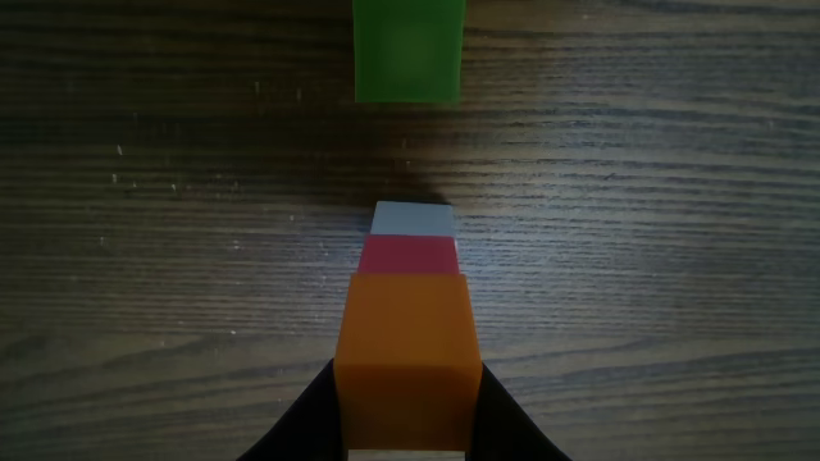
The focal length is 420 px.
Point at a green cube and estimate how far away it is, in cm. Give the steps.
Position in the image: (408, 31)
Edges: (355, 51), (460, 51)
Size in pixels = 460 - 355 = 105 px
Actual size ≈ 2.5 cm
Distance from the camera = focal length × actual size / size in pixels = 420 × 2.5 / 105 = 10.0 cm
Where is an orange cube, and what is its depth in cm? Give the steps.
Position in the image: (408, 359)
Edges: (335, 362), (481, 362)
Size in pixels = 481 - 335 = 146 px
Actual size ≈ 2.7 cm
Distance from the camera = focal length × actual size / size in pixels = 420 × 2.7 / 146 = 7.8 cm
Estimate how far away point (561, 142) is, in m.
0.133
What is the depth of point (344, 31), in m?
0.120
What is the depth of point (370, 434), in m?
0.082
